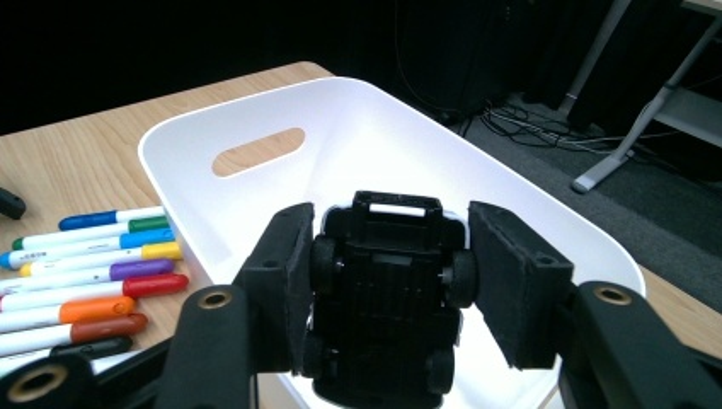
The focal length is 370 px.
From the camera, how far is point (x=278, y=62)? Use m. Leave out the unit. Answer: 1.365
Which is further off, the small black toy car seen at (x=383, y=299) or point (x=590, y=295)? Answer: small black toy car seen at (x=383, y=299)
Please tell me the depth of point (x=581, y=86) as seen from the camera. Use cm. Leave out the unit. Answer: 198.7
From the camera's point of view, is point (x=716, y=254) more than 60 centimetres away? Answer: yes
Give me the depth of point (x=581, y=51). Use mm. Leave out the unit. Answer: 1875
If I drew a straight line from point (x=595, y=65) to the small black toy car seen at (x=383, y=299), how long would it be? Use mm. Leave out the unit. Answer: 2173
